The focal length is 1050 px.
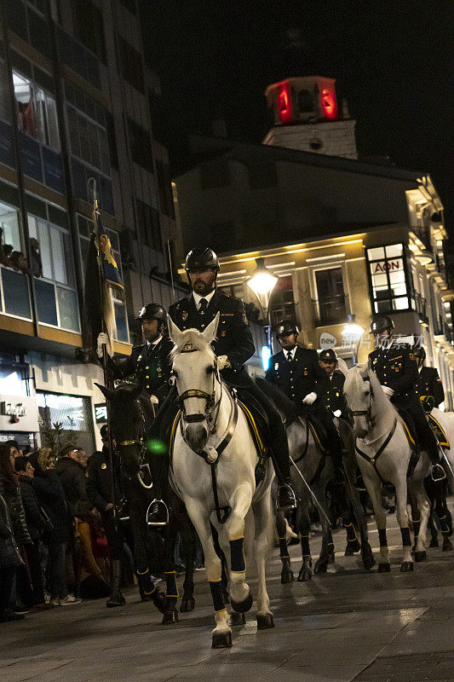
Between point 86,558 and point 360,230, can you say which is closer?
point 86,558

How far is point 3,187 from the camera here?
2572cm

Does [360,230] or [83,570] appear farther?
[360,230]

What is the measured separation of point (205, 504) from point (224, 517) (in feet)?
1.09

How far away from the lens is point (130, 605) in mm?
13516

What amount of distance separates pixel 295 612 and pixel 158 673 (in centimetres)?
282

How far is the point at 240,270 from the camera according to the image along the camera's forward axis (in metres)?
59.2

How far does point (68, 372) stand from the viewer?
29.4 m

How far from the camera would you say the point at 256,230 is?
6169 centimetres

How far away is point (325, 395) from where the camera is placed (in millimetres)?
14656

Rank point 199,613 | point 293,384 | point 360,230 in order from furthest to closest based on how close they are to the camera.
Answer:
point 360,230 → point 293,384 → point 199,613

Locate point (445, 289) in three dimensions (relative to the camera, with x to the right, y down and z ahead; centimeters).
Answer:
(1631, -385, 7888)

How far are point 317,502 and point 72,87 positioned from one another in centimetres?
2092

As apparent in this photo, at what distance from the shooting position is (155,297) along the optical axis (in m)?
36.7

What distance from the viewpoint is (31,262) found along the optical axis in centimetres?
2639

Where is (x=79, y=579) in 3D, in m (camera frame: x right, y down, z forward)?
(-2.21, 3.58, 15.84)

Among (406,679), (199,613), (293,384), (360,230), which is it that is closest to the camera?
(406,679)

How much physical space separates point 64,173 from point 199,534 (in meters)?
22.0

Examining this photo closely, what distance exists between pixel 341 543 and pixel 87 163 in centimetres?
1625

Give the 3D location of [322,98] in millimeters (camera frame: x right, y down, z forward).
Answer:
(7063, -17940, 78062)

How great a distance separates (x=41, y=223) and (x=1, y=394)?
5461 millimetres

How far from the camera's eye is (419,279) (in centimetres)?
6425

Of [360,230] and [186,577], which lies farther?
[360,230]
